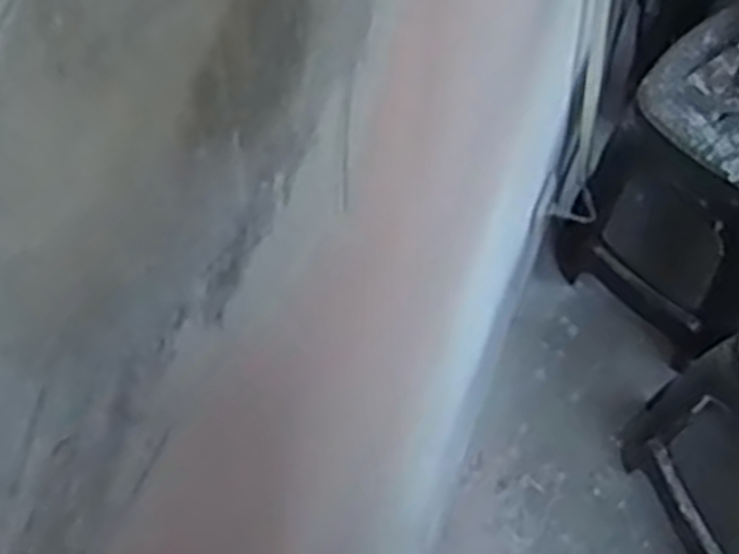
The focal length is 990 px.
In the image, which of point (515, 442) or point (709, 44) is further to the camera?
point (515, 442)

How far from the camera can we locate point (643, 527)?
1589mm

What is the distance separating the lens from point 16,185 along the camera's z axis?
259 millimetres

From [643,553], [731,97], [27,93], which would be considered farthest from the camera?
[643,553]

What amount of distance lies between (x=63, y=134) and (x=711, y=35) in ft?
4.256

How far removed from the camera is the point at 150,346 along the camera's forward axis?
0.372 meters

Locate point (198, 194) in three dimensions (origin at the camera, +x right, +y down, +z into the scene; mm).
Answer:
(-64, -31, 368)

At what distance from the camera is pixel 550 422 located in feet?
5.409

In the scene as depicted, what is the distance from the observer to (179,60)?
320 millimetres

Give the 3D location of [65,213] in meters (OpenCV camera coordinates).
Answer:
(-0.087, -0.018, 0.286)

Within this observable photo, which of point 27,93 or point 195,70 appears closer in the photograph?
point 27,93

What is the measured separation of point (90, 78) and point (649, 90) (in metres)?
1.205

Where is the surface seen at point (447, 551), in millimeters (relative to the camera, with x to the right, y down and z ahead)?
(121, 424, 1552)

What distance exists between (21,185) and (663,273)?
1446 mm

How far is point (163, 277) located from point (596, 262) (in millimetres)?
1374

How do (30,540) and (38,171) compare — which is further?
(30,540)

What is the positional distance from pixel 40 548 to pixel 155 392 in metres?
0.071

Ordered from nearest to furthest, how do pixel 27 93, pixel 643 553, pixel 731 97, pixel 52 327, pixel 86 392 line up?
pixel 27 93 → pixel 52 327 → pixel 86 392 → pixel 731 97 → pixel 643 553

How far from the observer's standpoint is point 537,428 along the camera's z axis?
1.644 m

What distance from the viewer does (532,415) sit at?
165.3cm

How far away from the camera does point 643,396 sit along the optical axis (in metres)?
1.686

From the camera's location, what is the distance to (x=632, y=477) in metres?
1.610

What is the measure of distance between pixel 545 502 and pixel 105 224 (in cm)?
138.3
